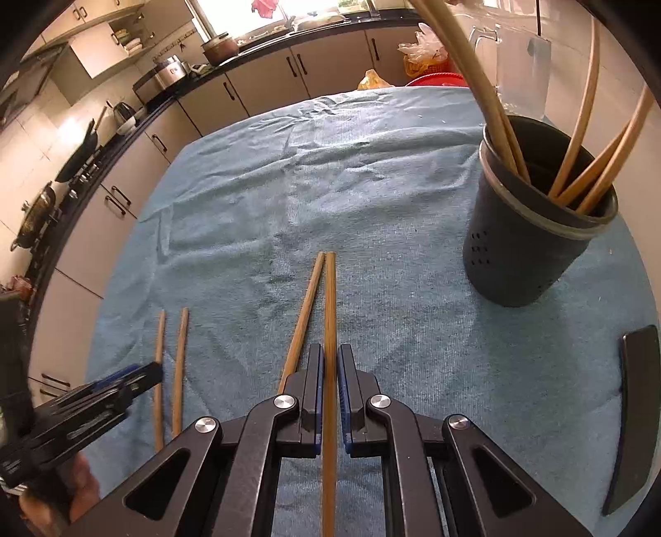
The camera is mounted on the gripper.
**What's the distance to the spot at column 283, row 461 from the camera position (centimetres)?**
about 13.7 centimetres

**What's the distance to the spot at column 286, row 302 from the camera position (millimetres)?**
about 191 millimetres

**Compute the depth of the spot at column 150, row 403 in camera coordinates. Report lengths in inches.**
about 7.1 inches

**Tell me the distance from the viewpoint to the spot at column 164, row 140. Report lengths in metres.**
about 0.976 metres

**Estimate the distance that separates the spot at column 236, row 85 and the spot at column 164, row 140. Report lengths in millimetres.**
about 483 millimetres

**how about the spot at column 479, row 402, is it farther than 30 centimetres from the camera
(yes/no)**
no

